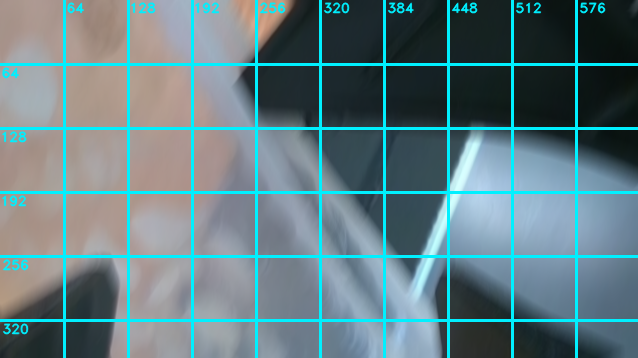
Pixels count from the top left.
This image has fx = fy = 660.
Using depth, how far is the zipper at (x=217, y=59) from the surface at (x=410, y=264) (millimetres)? 330 mm
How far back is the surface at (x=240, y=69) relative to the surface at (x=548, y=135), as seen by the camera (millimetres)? 39 mm
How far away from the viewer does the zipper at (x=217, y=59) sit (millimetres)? 167 mm
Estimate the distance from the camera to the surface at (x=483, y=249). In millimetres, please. 499 mm
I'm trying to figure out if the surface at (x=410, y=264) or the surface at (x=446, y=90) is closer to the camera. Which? the surface at (x=446, y=90)
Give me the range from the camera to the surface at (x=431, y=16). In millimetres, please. 140 mm
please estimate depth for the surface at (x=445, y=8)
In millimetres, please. 140 mm
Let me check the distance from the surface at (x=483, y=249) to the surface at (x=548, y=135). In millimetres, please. 381 mm
